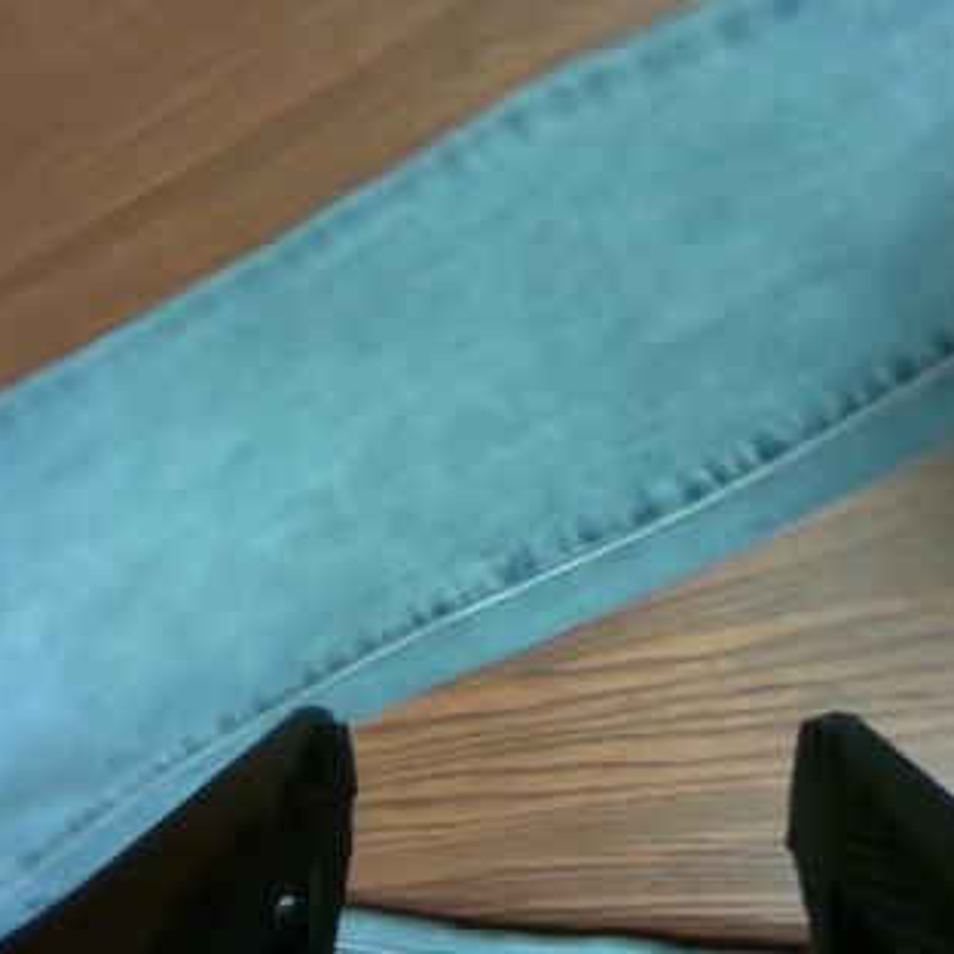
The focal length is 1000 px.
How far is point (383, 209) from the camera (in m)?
0.342
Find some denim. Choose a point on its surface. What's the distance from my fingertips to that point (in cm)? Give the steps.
Where the fingertips would meet: at (566, 763), depth ~ 9.5 cm
Denim: at (839, 206), depth ~ 28.6 cm
Forward = object depth - fingertip depth = 28.6 - 9.5 = 19.1 cm
Right of the fingertips ~ 7.8 cm
Down from the fingertips ~ -9.1 cm
Straight-line distance = sqrt(forward**2 + right**2 + down**2) = sqrt(19.1**2 + 7.8**2 + (-9.1)**2) = 22.5 cm
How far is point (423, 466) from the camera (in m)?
0.353
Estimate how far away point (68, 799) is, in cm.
45.2
